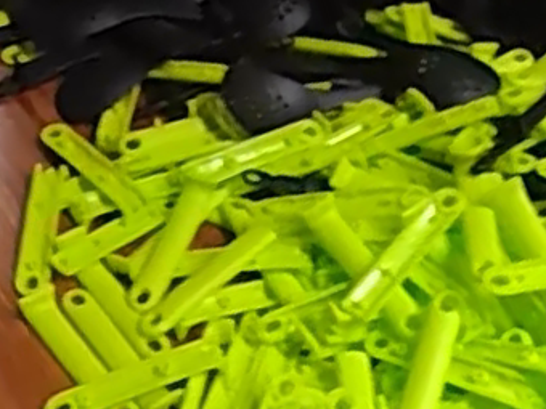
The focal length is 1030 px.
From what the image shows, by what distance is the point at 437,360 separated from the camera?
41.6 centimetres

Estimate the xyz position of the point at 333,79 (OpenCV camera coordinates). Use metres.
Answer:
(0.032, -0.068, 0.566)

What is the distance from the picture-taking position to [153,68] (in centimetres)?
55.3

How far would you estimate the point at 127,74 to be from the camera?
1.808 ft

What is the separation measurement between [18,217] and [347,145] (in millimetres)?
166

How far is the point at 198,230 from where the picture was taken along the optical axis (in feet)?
1.60

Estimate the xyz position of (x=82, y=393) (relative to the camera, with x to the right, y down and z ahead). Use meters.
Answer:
(-0.077, 0.077, 0.411)

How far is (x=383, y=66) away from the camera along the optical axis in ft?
1.86

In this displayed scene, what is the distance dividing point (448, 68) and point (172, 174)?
0.15m

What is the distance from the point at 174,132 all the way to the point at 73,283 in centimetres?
10.7

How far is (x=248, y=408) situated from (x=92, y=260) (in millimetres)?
103

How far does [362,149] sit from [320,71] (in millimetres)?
71

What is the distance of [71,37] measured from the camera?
1.834ft

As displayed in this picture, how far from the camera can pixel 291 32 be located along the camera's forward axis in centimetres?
58.4

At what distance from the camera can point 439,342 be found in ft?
1.38

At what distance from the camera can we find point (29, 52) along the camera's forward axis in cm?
56.7

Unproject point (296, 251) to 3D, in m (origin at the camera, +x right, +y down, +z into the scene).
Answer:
(0.010, 0.021, 0.467)

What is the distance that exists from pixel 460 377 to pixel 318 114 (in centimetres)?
17.4
